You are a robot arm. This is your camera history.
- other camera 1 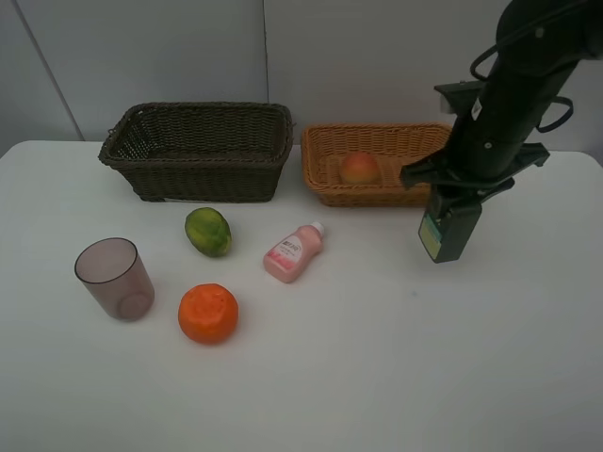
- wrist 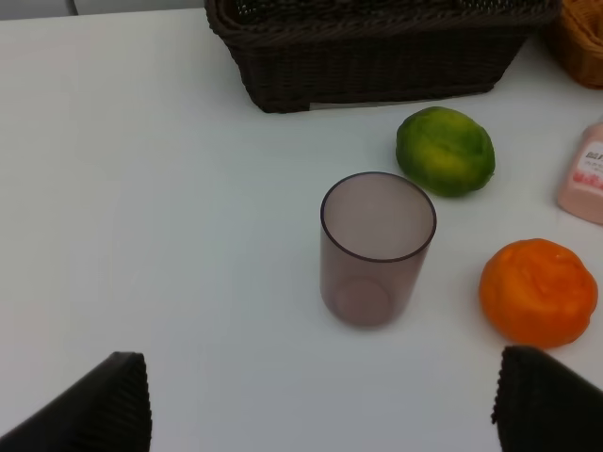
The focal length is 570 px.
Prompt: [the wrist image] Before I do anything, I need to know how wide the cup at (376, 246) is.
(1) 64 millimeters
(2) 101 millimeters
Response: (1)

